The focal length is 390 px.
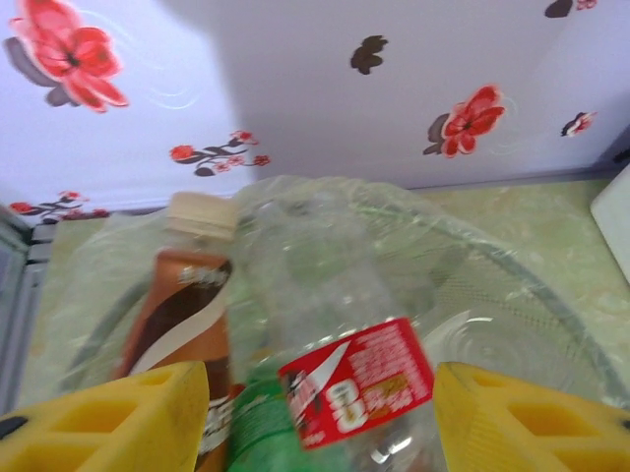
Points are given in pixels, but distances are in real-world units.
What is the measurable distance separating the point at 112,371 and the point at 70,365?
0.059ft

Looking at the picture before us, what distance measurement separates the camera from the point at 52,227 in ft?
1.759

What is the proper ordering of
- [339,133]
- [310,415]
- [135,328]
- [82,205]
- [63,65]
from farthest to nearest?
[82,205] → [339,133] → [63,65] → [135,328] → [310,415]

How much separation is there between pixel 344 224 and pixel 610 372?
0.144 m

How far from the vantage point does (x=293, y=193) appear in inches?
8.43

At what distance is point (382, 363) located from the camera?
0.140 m

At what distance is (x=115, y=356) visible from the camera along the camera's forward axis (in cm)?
18.3

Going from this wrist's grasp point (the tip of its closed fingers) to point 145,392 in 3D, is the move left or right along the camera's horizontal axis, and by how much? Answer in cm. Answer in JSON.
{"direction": "left", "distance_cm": 3.3}

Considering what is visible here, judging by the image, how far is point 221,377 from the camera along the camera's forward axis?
0.166 m

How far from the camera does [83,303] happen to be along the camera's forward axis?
0.181m

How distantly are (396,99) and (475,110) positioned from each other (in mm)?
105

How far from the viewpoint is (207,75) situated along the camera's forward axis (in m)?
0.364

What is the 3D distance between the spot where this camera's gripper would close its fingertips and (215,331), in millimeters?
87

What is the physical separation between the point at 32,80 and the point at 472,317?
0.410m

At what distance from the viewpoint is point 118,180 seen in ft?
1.573

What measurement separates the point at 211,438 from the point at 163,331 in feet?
0.159

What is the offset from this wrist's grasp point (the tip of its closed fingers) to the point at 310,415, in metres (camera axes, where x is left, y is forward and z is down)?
(0.003, 0.045, 0.036)

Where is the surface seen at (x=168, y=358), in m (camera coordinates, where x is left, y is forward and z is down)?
(0.059, 0.156, 0.050)

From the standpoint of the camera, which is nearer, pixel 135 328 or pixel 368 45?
pixel 135 328

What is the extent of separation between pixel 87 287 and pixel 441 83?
380 millimetres

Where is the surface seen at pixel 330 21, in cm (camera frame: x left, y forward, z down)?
(-1.3, 33.3, -18.6)

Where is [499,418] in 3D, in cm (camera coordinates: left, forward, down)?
(-3.1, 6.4, 3.0)

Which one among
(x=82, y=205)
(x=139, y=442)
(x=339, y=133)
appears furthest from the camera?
(x=82, y=205)

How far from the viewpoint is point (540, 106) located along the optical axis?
1.506ft

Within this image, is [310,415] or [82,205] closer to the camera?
[310,415]

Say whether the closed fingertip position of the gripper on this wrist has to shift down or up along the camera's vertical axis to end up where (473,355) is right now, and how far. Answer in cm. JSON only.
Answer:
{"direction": "down", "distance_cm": 3.2}

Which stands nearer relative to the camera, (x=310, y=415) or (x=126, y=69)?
(x=310, y=415)
